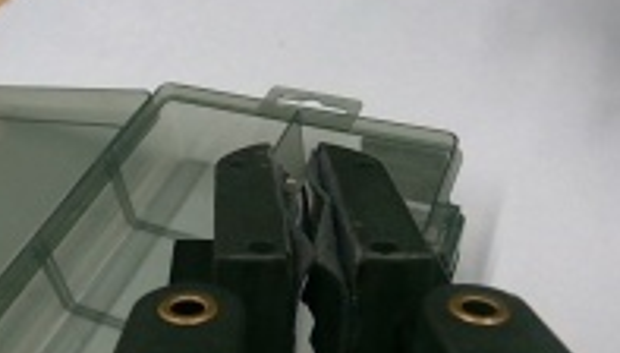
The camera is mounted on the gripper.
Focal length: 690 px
Operator: In the actual world, point 146,266 is how far from point 105,17?
Robot: ~21.9 centimeters
Operator: How far is point 105,17 from where the picture was taken?
Robot: ~43.3 centimeters
Operator: Could you work out the distance between point 382,11 and point 593,162?
Robot: ~16.1 centimeters
Operator: How far is point 382,11 from me, looking through this camera?
Robot: ~41.4 centimeters
Operator: How far into the scene is point 146,266, counting from the camera?
Robot: ~27.6 centimeters
